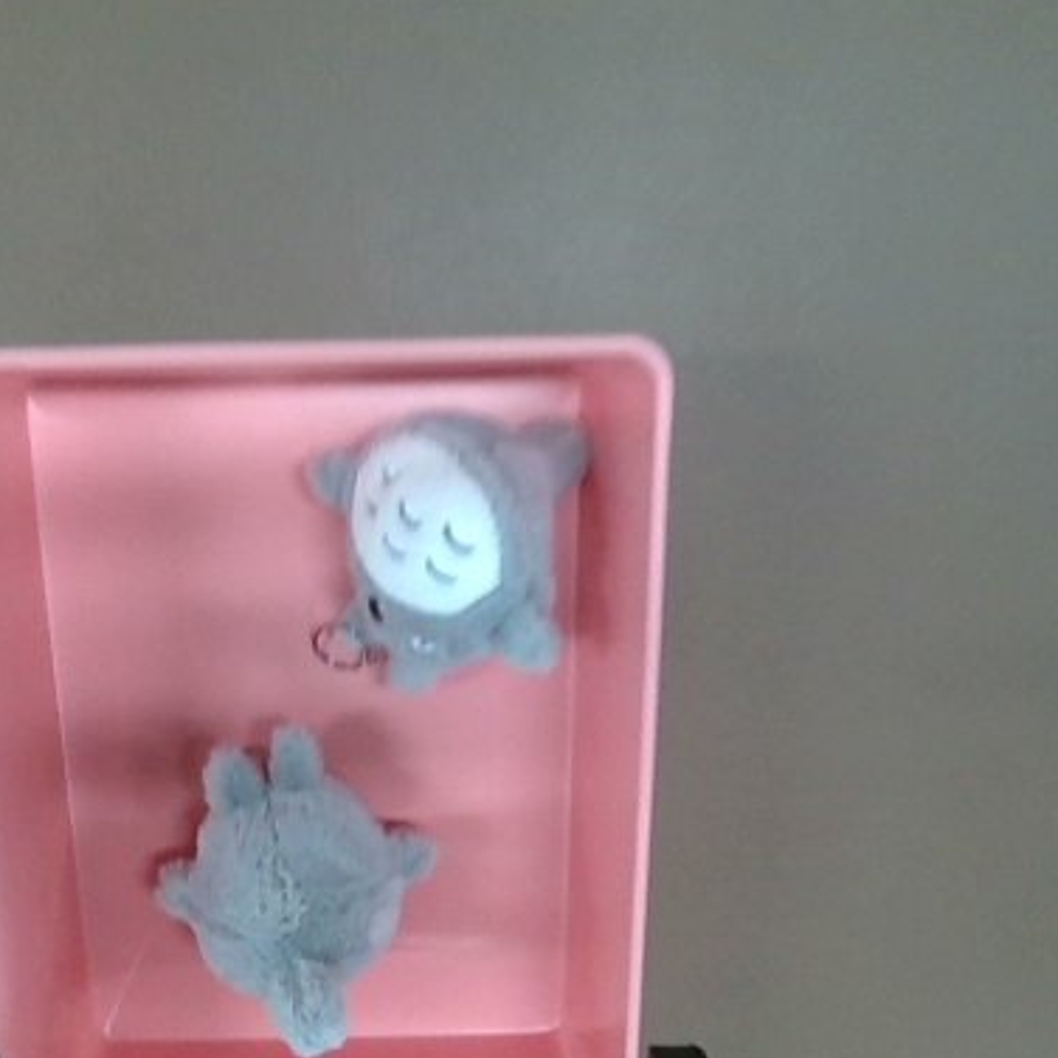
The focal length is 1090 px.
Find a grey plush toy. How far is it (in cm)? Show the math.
Location: (288, 893)
Edge pixels: (214, 969), (360, 805)
Size in pixels = sqrt((360 - 214)^2 + (969 - 805)^2) = 220 px
True size: about 8.6 cm
Distance from the camera = focal length * true size / size in pixels = 1090 * 8.6 / 220 = 42.6 cm
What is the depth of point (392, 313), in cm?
41.8
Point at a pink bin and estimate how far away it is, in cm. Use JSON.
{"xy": [125, 555], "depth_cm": 44.3}
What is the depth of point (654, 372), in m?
0.336
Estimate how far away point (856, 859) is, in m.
0.482
